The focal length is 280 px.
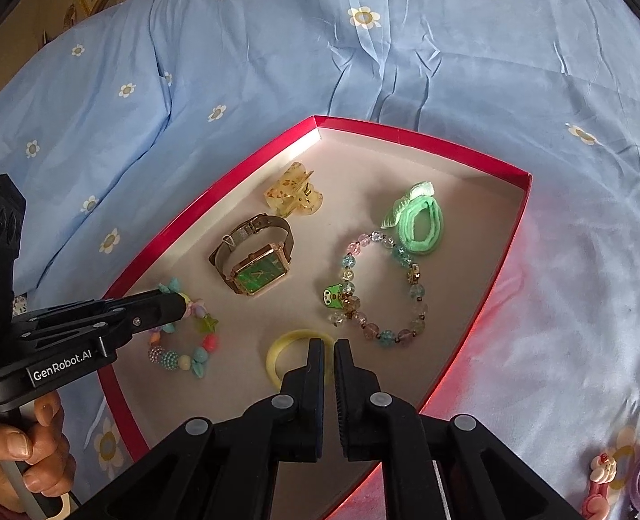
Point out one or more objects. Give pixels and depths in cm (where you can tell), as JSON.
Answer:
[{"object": "frog bead bracelet", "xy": [378, 290]}, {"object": "red-rimmed box", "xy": [450, 303], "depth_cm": 13.1}, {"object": "watch", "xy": [257, 259], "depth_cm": 15.7}, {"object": "green scrunchie", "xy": [419, 225], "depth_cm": 16.6}, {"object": "yellow ring band", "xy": [289, 349]}, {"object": "colourful bead bracelet", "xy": [190, 349]}]

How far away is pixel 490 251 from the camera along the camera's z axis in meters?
0.14

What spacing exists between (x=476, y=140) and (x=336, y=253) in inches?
6.45

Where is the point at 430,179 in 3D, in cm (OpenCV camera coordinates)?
(8.5, -6.3, 19.5)

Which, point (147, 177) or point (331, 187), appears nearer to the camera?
point (331, 187)

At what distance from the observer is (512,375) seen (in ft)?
0.33

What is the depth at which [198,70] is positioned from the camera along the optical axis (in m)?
0.47

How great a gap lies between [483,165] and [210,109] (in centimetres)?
52.3

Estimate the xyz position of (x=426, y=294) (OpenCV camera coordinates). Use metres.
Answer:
(0.057, 0.018, 0.139)

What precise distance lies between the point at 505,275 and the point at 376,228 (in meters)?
0.09

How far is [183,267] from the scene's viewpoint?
202mm

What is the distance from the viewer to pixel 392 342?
128 millimetres

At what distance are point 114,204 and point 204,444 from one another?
1.735 ft

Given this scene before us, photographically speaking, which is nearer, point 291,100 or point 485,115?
point 485,115

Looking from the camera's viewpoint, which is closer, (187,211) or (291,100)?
(187,211)

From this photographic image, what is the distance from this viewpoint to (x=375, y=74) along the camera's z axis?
12.67 inches

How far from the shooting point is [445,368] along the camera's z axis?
0.298ft

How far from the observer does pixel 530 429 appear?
0.08m
